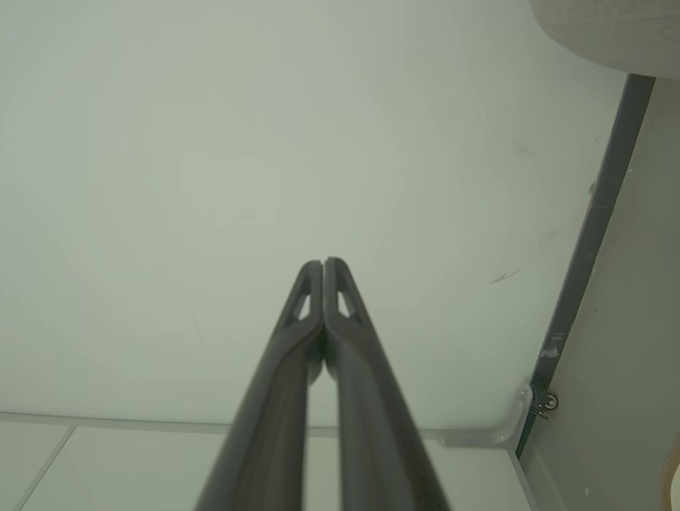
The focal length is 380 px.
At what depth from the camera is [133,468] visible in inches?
35.71

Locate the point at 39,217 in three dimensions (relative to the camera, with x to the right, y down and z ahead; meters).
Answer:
(-0.629, -0.082, 0.733)

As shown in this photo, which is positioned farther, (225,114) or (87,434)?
(87,434)

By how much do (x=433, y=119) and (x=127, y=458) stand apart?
1.11 m

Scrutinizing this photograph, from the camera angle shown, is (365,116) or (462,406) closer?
(365,116)

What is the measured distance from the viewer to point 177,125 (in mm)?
666

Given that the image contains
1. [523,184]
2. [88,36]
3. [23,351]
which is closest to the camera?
[88,36]

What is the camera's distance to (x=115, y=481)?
0.87m

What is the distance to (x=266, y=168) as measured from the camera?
713mm

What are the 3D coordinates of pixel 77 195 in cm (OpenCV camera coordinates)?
(-52.5, -12.2, 71.4)

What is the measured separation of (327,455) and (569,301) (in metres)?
0.66

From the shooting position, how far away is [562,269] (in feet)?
2.75

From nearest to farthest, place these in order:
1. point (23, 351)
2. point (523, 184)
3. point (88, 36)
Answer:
point (88, 36) → point (523, 184) → point (23, 351)

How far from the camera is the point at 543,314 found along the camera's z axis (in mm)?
894

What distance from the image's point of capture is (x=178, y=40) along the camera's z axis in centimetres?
60.4

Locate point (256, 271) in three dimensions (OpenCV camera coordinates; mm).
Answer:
(-184, 34, 815)

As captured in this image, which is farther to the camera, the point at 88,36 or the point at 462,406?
the point at 462,406

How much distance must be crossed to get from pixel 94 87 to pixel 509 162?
74.4 centimetres

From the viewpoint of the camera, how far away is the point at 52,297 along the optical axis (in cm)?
82.8

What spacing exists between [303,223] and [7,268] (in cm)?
69.2

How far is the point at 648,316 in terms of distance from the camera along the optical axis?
2.248 feet

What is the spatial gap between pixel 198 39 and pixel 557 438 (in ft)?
3.77

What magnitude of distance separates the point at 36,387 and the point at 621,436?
1438 mm
